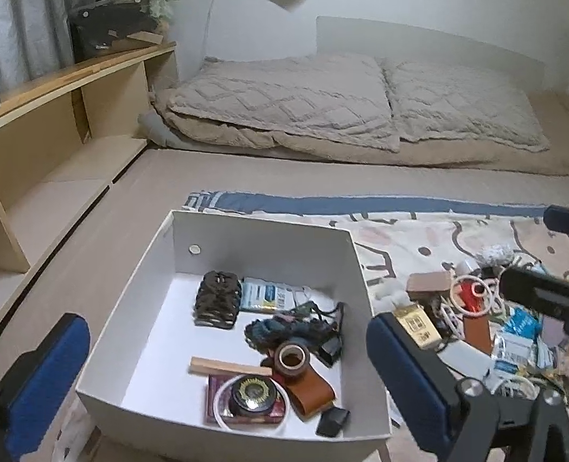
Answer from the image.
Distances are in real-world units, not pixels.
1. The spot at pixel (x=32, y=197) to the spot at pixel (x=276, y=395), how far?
0.70 m
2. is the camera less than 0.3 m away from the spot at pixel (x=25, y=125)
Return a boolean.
false
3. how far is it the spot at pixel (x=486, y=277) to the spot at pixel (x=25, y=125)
1.06 m
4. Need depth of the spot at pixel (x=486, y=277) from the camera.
0.51 m
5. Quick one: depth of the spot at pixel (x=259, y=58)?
1.07 m
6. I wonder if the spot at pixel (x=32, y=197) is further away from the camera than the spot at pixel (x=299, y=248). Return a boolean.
true
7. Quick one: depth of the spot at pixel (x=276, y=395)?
0.32 m
